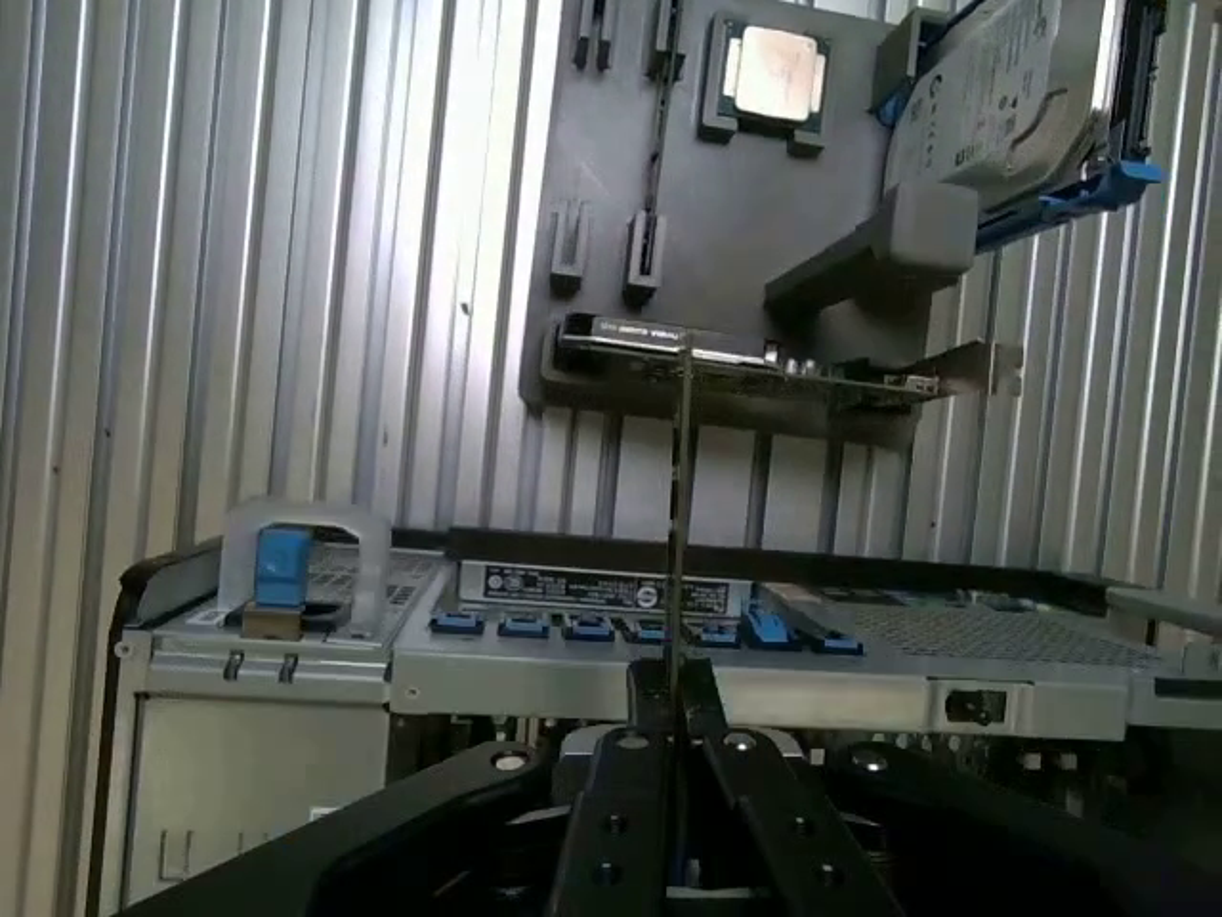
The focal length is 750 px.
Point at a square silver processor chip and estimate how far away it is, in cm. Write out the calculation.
Position in the image: (774, 81)
Opposite edges: (726, 65), (822, 83)
Span in the image = sqrt((822 - 726)**2 + (83 - 65)**2) = 98 px
Physical span ~ 4.9 cm
Distance = focal length * physical span / span in the image = 750 * 4.9 / 98 = 37.5 cm
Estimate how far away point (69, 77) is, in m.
0.34
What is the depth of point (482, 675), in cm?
20.6
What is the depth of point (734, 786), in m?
0.10
